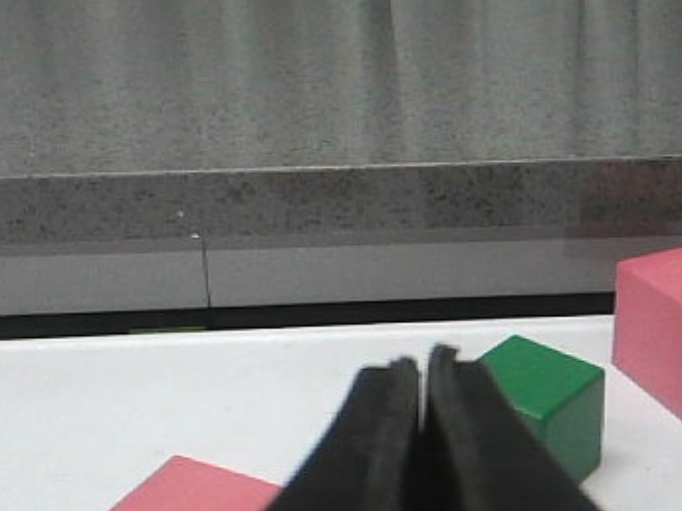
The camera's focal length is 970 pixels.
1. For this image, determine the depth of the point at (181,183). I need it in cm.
53 cm
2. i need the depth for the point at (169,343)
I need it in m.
0.55 m
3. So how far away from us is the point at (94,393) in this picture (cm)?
51 cm
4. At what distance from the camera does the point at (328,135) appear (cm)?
58 cm
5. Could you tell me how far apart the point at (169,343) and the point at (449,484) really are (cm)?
47 cm
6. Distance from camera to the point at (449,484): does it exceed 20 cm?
no
